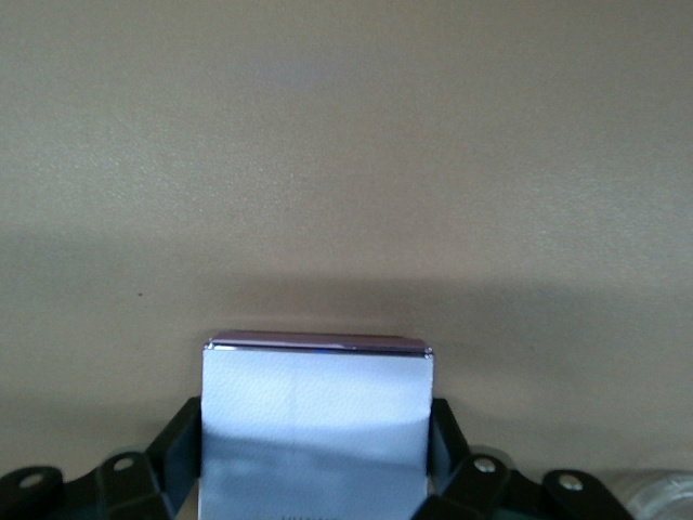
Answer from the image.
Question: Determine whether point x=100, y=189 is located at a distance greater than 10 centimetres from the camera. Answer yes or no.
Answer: Yes

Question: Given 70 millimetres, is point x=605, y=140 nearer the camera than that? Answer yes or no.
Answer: No

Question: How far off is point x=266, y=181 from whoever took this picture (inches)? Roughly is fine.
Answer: About 6 inches

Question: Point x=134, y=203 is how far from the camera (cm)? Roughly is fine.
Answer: About 15 centimetres

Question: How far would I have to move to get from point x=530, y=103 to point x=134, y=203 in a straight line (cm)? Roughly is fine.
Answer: About 14 centimetres

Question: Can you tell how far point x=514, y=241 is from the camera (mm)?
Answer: About 152 millimetres

